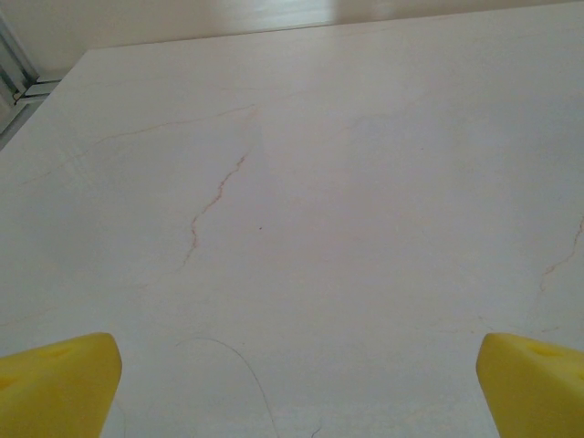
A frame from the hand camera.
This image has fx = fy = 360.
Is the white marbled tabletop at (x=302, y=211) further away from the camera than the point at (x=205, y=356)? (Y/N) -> Y
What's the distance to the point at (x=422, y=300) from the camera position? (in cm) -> 17.3cm
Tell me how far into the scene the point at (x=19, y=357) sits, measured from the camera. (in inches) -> 3.1in
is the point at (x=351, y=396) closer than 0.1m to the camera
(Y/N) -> N
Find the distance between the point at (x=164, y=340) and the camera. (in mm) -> 171mm
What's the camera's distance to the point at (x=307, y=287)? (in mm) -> 184mm
